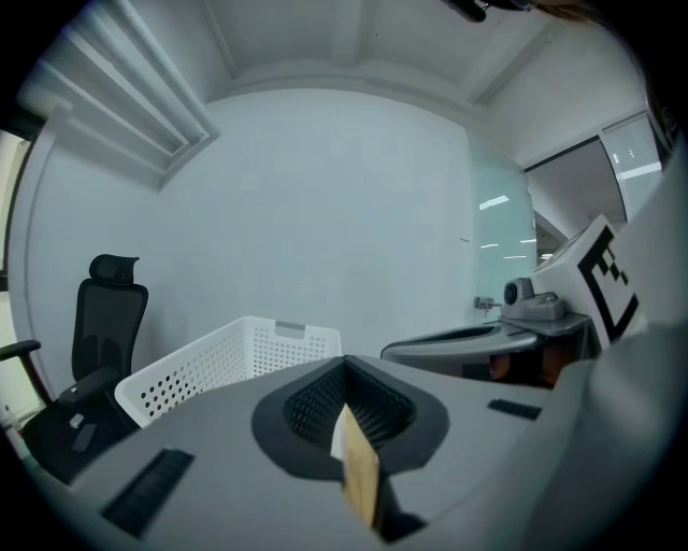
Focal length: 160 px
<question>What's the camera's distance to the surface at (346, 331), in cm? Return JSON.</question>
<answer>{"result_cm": 92.0}</answer>
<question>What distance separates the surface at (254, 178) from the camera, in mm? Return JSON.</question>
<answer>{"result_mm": 857}</answer>
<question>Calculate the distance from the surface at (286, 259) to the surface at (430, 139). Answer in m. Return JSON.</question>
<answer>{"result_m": 1.400}</answer>
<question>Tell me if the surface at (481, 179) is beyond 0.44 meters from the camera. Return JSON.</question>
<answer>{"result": true}</answer>
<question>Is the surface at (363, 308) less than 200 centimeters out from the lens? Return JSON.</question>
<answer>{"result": true}</answer>
